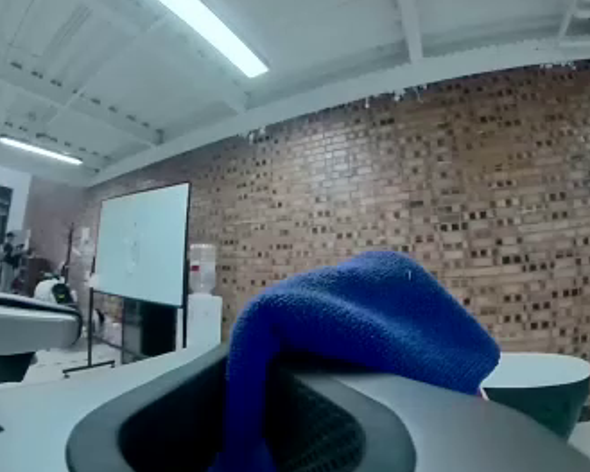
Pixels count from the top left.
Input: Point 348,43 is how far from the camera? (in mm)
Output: 2237
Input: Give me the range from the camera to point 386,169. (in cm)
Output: 221.1
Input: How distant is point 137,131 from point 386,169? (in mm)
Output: 3468
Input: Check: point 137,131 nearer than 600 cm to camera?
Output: Yes.
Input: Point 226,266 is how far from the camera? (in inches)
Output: 109.3
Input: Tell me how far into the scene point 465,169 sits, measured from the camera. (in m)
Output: 1.945
